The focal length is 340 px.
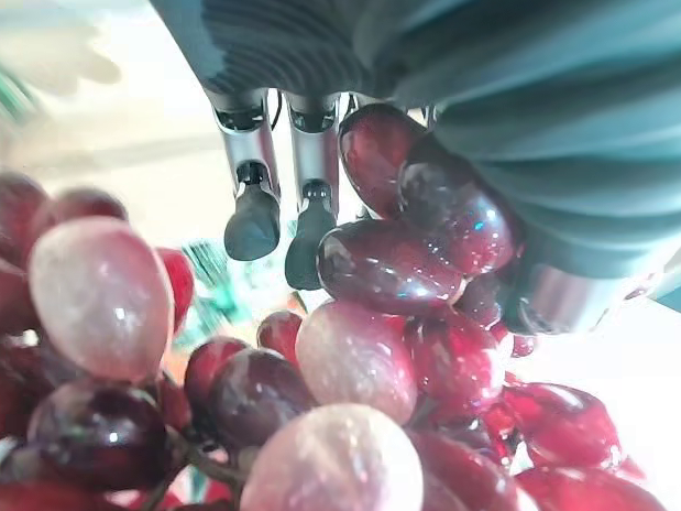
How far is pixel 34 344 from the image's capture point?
6.3cm

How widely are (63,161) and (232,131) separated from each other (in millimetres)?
146

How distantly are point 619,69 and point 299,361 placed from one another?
0.066 metres

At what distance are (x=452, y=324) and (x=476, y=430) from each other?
0.023 metres

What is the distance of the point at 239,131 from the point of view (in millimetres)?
114

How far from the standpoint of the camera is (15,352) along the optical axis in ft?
0.207

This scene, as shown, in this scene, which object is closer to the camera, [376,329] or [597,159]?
[597,159]

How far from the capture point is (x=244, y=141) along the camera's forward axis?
11.9 cm

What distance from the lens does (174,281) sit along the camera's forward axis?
0.078m

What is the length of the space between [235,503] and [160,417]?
0.023 meters

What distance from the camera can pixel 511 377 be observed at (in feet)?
0.267

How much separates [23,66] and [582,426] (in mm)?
316

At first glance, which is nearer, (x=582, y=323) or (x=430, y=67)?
(x=430, y=67)

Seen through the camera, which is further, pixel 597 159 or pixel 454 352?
pixel 454 352

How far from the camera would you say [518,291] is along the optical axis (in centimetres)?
6.7

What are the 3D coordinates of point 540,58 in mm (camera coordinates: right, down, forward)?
(20, -19, 35)

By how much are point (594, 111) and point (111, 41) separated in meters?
0.275

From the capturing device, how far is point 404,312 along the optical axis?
0.070 m

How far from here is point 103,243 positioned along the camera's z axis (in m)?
0.062

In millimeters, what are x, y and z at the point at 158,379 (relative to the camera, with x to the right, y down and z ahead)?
(-39, 27, 74)

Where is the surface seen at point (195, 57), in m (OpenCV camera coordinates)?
(-0.028, -0.038, 0.071)
